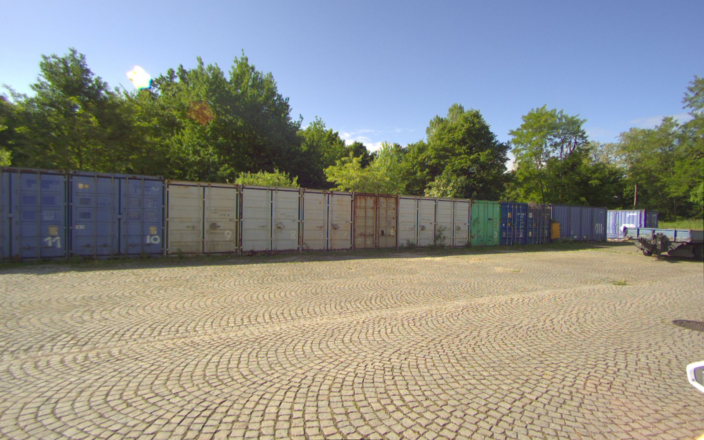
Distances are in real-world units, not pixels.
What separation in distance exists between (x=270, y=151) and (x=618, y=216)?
3286cm

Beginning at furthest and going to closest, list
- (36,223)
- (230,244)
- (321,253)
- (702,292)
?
1. (321,253)
2. (230,244)
3. (36,223)
4. (702,292)

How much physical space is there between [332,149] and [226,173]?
16.6 metres

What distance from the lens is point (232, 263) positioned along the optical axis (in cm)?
1112

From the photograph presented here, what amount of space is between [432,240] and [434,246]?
1.96 feet

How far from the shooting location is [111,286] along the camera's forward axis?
290 inches

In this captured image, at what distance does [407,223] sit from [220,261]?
914 cm

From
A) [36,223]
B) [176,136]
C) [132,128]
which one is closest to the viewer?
[36,223]

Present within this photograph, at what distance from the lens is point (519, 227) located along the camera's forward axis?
72.2 feet

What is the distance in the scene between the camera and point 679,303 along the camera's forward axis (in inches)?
274

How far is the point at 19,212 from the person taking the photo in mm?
10281

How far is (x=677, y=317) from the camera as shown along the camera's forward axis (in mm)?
5926

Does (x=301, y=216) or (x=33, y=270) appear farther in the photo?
(x=301, y=216)

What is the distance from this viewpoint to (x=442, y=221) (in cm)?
1871

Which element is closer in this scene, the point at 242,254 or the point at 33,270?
the point at 33,270

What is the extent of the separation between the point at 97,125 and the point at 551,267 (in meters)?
29.5

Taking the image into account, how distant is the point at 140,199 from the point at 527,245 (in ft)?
63.8

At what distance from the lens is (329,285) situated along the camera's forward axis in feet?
26.8

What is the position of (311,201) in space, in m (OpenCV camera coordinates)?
(-1.79, -0.82, 14.89)

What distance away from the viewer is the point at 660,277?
1069cm

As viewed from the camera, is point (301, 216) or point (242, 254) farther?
point (301, 216)

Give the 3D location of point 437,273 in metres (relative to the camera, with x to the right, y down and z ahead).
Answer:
(2.38, 1.40, 10.36)

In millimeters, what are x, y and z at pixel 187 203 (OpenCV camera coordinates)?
(-5798, -647, 12513)
